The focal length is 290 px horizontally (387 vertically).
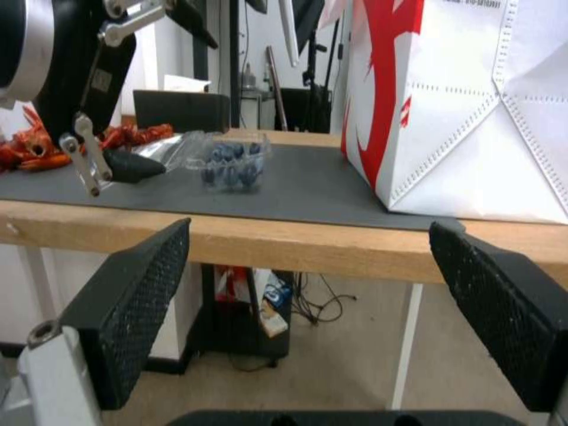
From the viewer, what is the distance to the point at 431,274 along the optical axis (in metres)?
0.23

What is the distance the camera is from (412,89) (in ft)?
0.88

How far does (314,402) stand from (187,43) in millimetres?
1106

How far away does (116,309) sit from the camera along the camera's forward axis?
0.07 m

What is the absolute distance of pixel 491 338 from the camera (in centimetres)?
8.5

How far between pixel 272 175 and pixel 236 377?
2.948 ft

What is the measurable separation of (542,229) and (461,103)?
125 mm

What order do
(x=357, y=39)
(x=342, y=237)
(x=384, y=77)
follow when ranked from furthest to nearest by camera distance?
1. (x=357, y=39)
2. (x=384, y=77)
3. (x=342, y=237)

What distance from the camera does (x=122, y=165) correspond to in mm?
257

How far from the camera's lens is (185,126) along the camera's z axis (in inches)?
29.31

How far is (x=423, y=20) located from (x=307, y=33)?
1.22m

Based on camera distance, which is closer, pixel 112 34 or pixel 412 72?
pixel 112 34

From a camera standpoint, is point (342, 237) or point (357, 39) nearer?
point (342, 237)

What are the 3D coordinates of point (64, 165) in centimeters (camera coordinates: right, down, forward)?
(-31.9, -5.2, 40.7)

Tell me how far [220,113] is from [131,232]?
1.762ft

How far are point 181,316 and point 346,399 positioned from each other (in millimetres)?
692

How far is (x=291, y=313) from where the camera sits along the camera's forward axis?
4.468 feet

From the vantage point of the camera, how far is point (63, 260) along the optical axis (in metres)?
1.06

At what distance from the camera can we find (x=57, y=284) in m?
1.09

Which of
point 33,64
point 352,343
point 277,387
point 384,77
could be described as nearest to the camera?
point 33,64

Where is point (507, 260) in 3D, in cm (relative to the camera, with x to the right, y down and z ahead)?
(6.7, 1.1, 8.6)

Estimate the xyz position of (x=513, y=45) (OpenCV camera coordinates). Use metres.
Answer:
(0.207, -0.115, 0.257)

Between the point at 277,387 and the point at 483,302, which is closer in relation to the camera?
the point at 483,302
